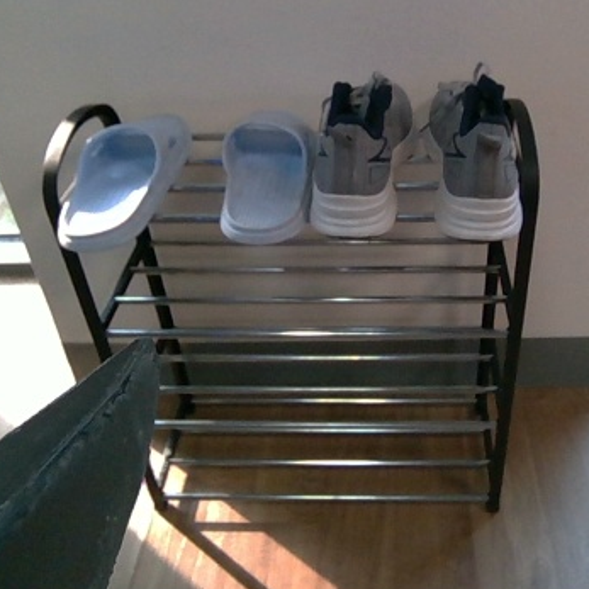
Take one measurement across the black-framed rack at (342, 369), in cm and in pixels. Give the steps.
True size ≈ 46.3 cm
Opposite edges: (82, 310), (525, 305)
Size in pixels = sqrt((525 - 82)^2 + (310 - 305)^2) = 443 px
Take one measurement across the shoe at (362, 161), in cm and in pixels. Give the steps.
True size ≈ 15.9 cm
Opposite edges: (349, 237), (378, 73)
Size in pixels = sqrt((378 - 349)^2 + (237 - 73)^2) = 167 px
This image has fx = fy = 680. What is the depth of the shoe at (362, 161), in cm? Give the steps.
Depth = focal length * true size / size in pixels = 680 * 15.9 / 167 = 64.7 cm
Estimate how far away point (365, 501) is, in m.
0.909
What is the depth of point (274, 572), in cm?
85.0
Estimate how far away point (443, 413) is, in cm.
103.3
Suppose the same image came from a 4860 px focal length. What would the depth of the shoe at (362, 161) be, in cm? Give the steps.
Depth = focal length * true size / size in pixels = 4860 * 15.9 / 167 = 462.7 cm
